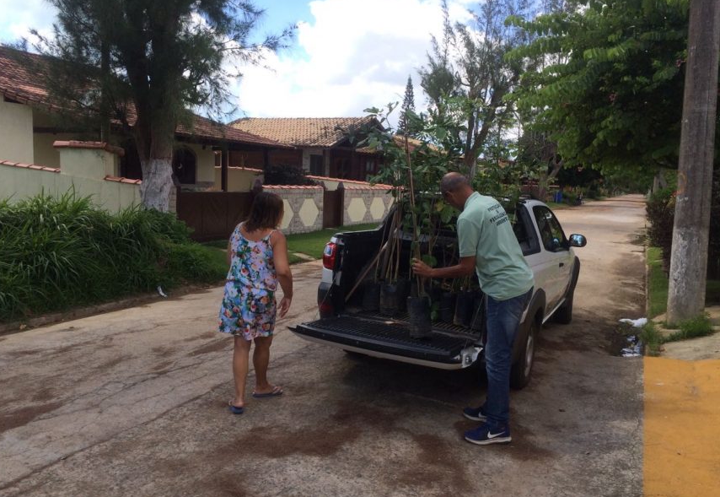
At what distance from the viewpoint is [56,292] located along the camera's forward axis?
7.81 meters

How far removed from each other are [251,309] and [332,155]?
2602cm

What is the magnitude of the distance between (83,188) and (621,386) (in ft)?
33.3

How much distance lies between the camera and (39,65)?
36.7 ft

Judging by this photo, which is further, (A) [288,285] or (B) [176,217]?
(B) [176,217]

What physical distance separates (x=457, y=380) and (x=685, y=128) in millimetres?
3836

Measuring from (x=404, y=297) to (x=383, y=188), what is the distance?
1651cm

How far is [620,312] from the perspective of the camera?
8724 millimetres

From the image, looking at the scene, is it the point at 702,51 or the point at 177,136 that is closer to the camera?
the point at 702,51

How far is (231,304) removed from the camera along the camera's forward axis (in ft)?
14.5

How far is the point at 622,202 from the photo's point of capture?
180 feet

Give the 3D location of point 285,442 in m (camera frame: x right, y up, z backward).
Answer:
(-0.48, -1.25, -3.97)

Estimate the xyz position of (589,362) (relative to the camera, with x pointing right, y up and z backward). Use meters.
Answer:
(2.25, -1.11, -6.04)

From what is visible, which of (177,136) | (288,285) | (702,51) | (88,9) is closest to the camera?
(288,285)

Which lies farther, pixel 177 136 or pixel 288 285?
pixel 177 136

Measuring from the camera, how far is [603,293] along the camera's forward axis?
10.1 meters

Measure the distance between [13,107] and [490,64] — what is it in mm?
15696

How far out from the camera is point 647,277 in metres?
11.4

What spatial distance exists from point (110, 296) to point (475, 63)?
18112 millimetres

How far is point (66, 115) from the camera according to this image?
38.0 ft

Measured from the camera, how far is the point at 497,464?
3.75m

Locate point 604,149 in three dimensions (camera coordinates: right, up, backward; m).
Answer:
(3.44, 1.39, -8.69)

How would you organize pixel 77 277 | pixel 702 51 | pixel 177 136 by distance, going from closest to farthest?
pixel 702 51 < pixel 77 277 < pixel 177 136
